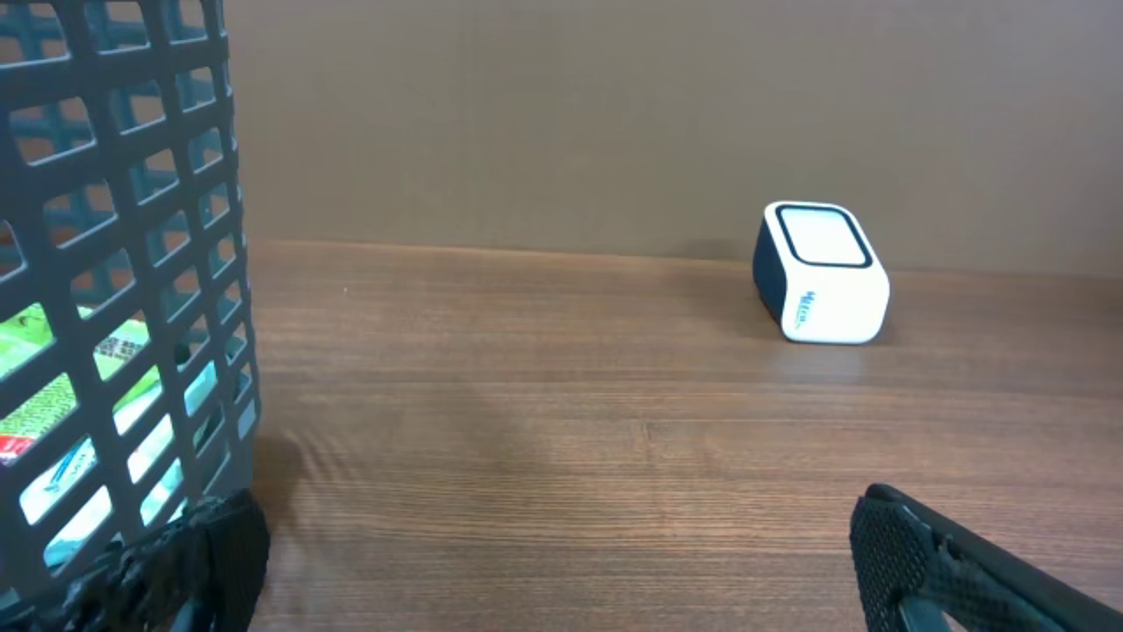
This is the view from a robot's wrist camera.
the scanner distance from lens	18.5 inches
the scanner width across	4.4 inches
